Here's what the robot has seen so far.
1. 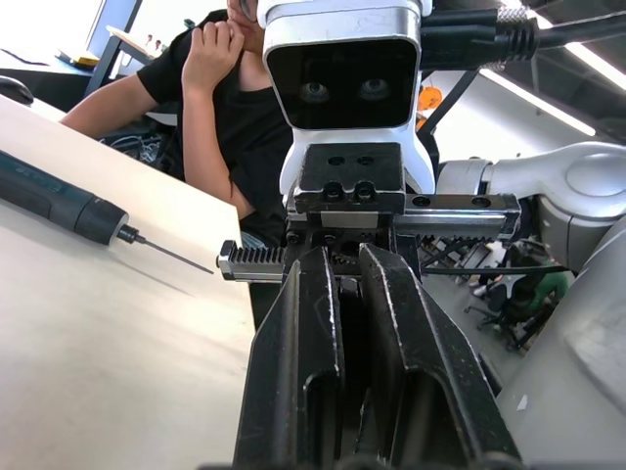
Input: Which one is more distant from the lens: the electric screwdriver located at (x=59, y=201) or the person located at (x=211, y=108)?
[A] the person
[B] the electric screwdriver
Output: A
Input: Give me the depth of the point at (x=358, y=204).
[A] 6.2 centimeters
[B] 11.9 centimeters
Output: B
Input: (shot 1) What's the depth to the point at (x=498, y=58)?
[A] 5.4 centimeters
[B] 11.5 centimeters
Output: B
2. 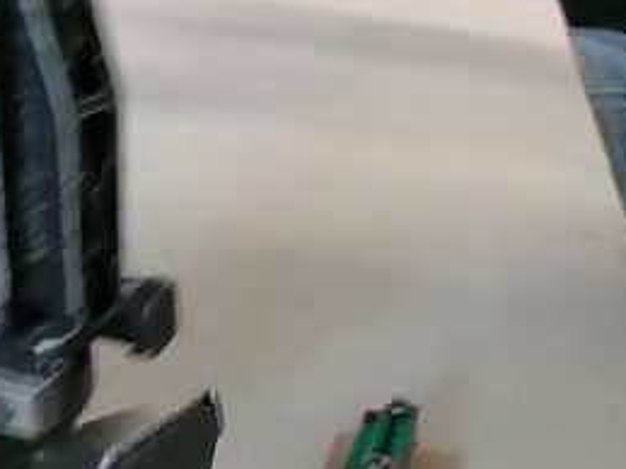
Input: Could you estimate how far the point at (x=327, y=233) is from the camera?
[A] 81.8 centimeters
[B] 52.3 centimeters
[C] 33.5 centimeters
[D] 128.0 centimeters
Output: C
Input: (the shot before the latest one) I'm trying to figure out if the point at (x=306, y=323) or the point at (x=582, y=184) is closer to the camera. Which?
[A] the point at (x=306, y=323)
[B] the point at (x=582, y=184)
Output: A
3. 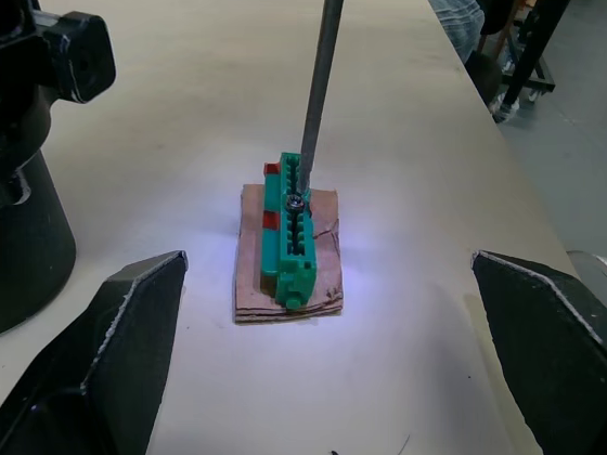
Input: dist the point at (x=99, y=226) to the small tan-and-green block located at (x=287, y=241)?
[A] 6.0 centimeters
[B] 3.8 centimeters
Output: A
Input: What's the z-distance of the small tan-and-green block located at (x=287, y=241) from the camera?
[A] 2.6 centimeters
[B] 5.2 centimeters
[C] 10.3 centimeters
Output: C
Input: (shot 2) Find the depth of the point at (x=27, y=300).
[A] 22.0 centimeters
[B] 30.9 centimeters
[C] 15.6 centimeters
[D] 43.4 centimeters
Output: C
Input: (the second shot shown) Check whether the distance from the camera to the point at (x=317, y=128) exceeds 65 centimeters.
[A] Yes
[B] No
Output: B
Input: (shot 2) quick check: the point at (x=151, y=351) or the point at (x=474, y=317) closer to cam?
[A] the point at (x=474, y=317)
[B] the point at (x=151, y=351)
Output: B
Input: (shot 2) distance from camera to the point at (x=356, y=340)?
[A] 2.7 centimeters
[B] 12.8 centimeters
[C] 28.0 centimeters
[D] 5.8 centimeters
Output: C
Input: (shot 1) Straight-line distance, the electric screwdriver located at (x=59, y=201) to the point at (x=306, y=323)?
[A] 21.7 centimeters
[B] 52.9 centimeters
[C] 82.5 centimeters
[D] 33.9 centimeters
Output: D
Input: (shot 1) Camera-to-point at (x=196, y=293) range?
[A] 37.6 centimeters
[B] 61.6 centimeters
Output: A
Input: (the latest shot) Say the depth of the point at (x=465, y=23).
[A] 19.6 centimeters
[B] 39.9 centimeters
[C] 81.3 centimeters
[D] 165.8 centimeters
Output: C
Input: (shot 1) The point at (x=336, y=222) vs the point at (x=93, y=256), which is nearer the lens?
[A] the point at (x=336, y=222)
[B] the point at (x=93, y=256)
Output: A
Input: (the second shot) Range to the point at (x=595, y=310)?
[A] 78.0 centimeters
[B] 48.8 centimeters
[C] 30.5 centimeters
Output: C
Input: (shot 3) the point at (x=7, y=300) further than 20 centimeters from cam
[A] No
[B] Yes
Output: A
